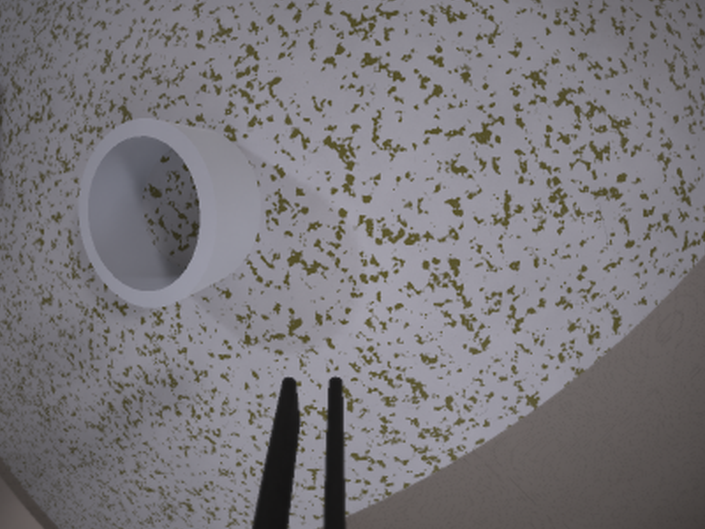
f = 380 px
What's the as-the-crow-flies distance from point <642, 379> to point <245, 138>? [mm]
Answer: around 1511 mm
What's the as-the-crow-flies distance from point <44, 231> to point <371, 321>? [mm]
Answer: around 266 mm
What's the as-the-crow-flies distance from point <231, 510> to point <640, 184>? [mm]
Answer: around 367 mm
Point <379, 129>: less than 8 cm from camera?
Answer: no
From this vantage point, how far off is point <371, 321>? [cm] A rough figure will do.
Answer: around 20 cm
